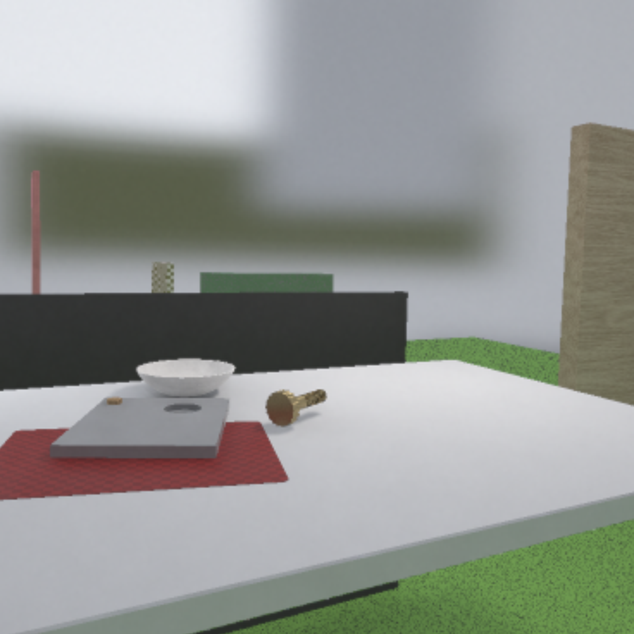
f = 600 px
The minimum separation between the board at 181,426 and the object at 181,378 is 1.4 inches.
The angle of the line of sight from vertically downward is 84 deg.
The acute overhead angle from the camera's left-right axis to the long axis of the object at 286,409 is 56 deg.
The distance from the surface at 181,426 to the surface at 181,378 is 7.0 inches.
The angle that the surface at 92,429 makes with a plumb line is 90 deg.
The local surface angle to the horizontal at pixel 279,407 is 90 deg.
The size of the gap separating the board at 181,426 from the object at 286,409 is 2.1 inches.
